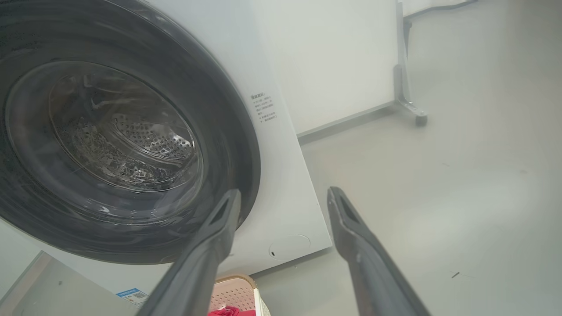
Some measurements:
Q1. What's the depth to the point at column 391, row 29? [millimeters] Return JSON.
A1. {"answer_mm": 746}

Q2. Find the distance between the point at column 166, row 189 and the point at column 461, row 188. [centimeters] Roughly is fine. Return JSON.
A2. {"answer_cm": 69}

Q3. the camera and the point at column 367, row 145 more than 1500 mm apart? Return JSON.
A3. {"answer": false}

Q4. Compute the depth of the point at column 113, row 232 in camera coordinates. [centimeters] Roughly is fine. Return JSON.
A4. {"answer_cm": 39}

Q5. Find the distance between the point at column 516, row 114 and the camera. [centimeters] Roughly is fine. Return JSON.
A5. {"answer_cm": 57}

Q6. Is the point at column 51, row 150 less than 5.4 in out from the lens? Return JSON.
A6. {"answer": false}

